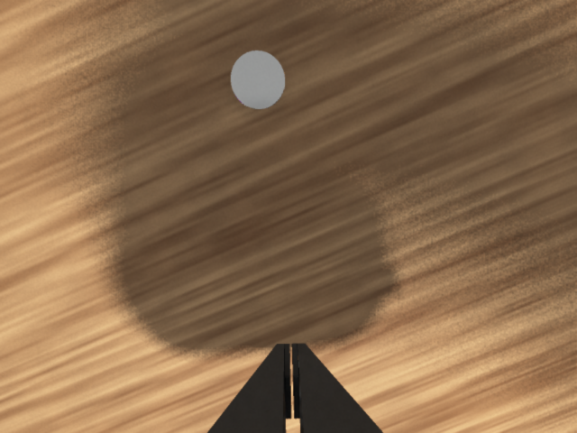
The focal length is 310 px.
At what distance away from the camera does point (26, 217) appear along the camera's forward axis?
120 millimetres

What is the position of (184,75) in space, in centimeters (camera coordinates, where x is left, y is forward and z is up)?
(3.7, 11.2, 5.0)

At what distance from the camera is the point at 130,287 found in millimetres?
129

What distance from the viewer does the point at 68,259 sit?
0.124 m

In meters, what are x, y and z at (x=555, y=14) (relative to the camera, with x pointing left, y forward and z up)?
(-0.097, 0.115, 0.073)

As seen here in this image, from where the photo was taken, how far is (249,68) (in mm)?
110

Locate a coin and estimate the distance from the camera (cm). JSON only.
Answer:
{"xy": [258, 79], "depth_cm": 11.1}

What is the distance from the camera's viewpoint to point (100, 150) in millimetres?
116

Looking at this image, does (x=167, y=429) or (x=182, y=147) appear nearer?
(x=182, y=147)

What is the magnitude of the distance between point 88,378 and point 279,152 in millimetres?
127

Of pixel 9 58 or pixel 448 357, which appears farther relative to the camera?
pixel 448 357

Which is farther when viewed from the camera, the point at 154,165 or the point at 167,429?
the point at 167,429

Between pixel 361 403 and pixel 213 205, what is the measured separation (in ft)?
0.381

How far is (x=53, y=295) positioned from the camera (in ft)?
0.418

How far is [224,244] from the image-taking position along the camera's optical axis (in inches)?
4.99

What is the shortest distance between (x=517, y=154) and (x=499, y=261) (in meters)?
0.045

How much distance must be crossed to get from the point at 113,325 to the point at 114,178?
0.204 feet

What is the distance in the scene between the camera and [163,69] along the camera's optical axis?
0.111m
